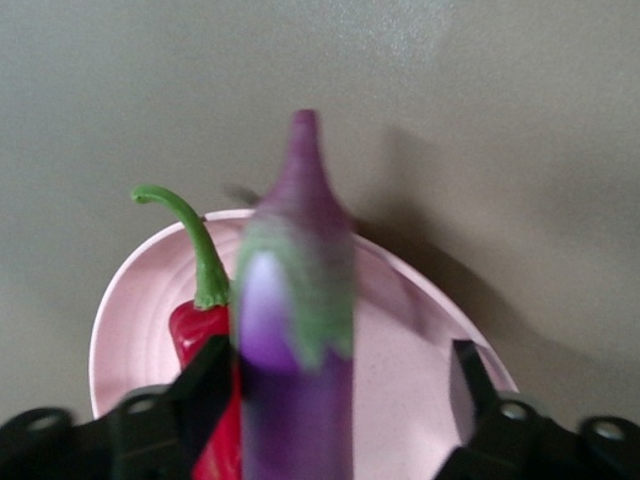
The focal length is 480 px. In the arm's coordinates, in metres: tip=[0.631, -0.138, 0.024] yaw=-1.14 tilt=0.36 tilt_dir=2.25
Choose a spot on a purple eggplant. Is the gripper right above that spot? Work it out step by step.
Purple eggplant: at (295, 281)
Spot straight below the gripper: (341, 374)
Gap right in the picture ≈ -0.001 m
Gap up in the picture ≈ 0.043 m
Picture right, in the arm's axes = (cos(yaw), sin(yaw)) = (cos(-1.14), sin(-1.14)) = (0.418, -0.909)
Picture up, in the arm's axes = (-sin(yaw), cos(yaw)) = (0.909, 0.418)
Move = gap right * picture right + gap up * picture up = -0.001 * (0.418, -0.909) + 0.043 * (0.909, 0.418) = (0.039, 0.019) m
Target = tip + move = (0.631, -0.138) + (0.039, 0.019) = (0.670, -0.119) m
Length of the move = sqrt(0.039^2 + 0.019^2) = 0.043 m
Lined up (within 0.02 m)? 0.043 >= 0.02, so no
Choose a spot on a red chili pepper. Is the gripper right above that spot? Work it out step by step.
Red chili pepper: at (199, 318)
Spot straight below the gripper: (341, 374)
Gap right in the picture ≈ -0.052 m
Gap up in the picture ≈ 0.017 m
Picture right, in the arm's axes = (cos(yaw), sin(yaw)) = (cos(-1.14), sin(-1.14)) = (0.418, -0.909)
Picture up, in the arm's axes = (-sin(yaw), cos(yaw)) = (0.909, 0.418)
Move = gap right * picture right + gap up * picture up = -0.052 * (0.418, -0.909) + 0.017 * (0.909, 0.418) = (-0.006, 0.054) m
Target = tip + move = (0.631, -0.138) + (-0.006, 0.054) = (0.625, -0.084) m
Length of the move = sqrt((-0.006)^2 + 0.054^2) = 0.054 m
Lined up (within 0.02 m)? 0.054 >= 0.02, so no
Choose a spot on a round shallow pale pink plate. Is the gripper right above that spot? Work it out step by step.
Round shallow pale pink plate: at (409, 323)
Spot straight below the gripper: (341, 374)
Gap right in the picture ≈ 0.018 m
Gap up in the picture ≈ 0.011 m
Picture right, in the arm's axes = (cos(yaw), sin(yaw)) = (cos(-1.14), sin(-1.14)) = (0.418, -0.909)
Picture up, in the arm's axes = (-sin(yaw), cos(yaw)) = (0.909, 0.418)
Move = gap right * picture right + gap up * picture up = 0.018 * (0.418, -0.909) + 0.011 * (0.909, 0.418) = (0.018, -0.012) m
Target = tip + move = (0.631, -0.138) + (0.018, -0.012) = (0.649, -0.150) m
Length of the move = sqrt(0.018^2 + (-0.012)^2) = 0.022 m
Lined up (within 0.02 m)? 0.022 >= 0.02, so no
